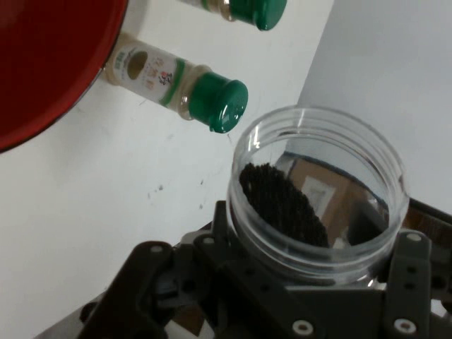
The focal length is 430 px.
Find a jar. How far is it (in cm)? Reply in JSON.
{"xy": [195, 92], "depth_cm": 26.9}
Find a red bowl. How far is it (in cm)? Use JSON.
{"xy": [57, 42], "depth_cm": 21.2}
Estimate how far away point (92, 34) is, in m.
0.214
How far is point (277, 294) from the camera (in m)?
0.102
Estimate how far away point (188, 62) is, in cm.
28.5
